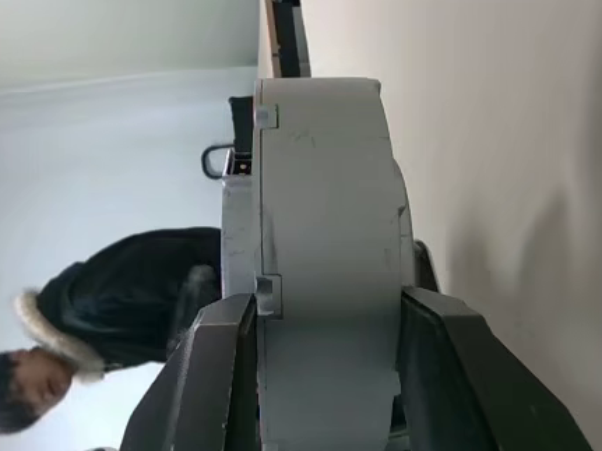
### Out of the spot at <443, 379> and the spot at <280, 381>, which one is the farther away?
the spot at <280, 381>

### Need depth of the spot at <266, 422> from the camera.
approx. 10.4 cm

### What distance separates the spot at <362, 92> from the camera?
approx. 11.9 cm

